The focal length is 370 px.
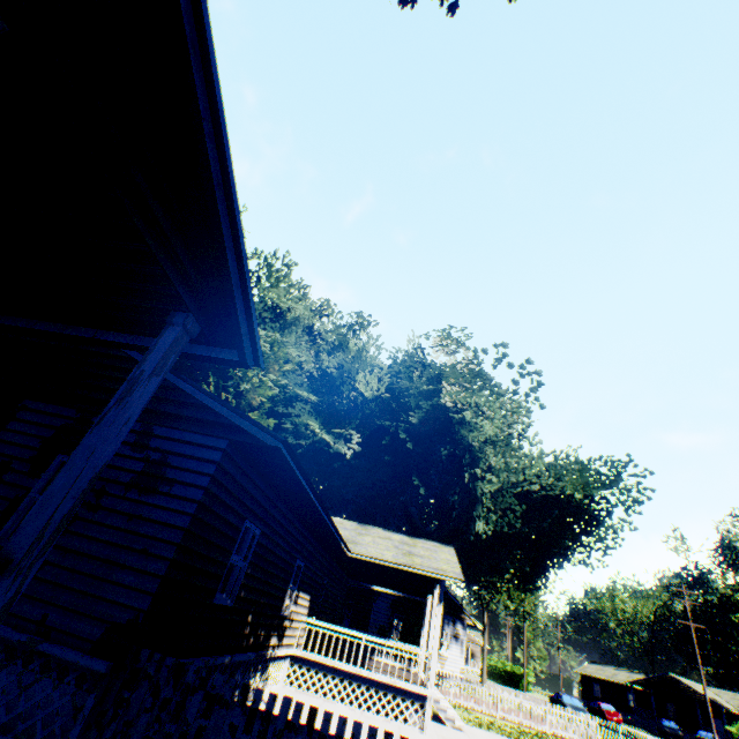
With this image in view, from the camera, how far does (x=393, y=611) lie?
85.3ft

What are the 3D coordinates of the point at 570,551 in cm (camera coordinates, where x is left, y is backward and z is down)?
(-1207, -2212, 1089)

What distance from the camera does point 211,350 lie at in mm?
4336

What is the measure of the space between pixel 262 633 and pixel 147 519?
243 inches

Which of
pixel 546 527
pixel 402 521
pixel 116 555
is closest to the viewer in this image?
pixel 116 555

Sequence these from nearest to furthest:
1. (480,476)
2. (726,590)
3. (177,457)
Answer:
(177,457) < (480,476) < (726,590)

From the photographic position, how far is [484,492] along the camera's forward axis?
66.6ft

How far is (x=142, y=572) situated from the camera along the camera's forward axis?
5.71m

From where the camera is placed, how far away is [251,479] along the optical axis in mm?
8070

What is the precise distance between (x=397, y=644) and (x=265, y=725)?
1012cm

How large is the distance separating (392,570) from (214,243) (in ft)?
53.1

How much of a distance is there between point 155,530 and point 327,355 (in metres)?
22.8

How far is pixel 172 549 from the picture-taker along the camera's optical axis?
5883 millimetres

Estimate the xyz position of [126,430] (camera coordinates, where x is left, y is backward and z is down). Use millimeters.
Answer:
(2194, -3336, 547)

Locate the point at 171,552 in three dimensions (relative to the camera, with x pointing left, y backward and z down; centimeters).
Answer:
(314, -585, 290)

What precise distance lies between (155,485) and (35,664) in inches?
104

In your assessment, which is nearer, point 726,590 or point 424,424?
point 424,424

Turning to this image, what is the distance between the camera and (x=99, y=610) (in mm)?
5449

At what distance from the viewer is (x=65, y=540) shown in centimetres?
607

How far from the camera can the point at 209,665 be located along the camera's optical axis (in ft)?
25.0

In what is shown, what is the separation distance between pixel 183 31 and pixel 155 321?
2.67 meters

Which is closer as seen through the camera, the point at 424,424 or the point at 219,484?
the point at 219,484

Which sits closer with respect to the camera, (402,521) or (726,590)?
(402,521)
